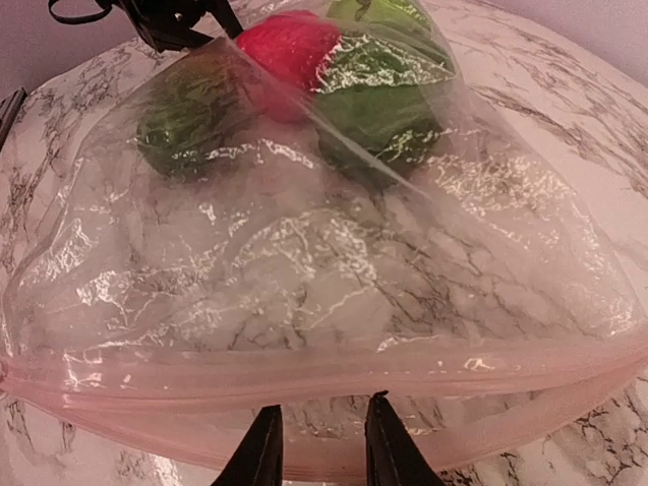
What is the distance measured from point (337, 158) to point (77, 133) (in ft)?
0.860

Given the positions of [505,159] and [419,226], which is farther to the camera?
[505,159]

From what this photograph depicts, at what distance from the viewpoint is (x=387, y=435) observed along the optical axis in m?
0.073

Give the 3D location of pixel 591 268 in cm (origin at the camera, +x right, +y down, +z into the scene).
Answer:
(14.2, 1.4, 14.9)

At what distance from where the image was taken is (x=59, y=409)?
0.409ft

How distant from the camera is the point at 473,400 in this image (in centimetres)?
12.1

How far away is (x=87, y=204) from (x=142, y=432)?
161 mm

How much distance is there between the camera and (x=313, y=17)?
7.47 inches

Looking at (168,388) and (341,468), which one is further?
(168,388)

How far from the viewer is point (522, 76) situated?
26.1 cm

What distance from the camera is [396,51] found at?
165 mm

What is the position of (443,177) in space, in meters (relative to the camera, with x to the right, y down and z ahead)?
(0.068, -0.037, 0.191)

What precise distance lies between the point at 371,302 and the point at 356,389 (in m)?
0.039

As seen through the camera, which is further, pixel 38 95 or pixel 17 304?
pixel 38 95

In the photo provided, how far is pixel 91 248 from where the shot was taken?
0.181 meters

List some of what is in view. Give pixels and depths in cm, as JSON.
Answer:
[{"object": "fake food", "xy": [335, 90], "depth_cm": 17.1}, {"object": "marble table", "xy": [569, 101], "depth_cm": 23.8}, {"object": "zip-top bag", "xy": [305, 254], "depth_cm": 16.8}]

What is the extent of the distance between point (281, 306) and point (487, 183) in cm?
13.4

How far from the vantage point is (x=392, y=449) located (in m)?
0.068
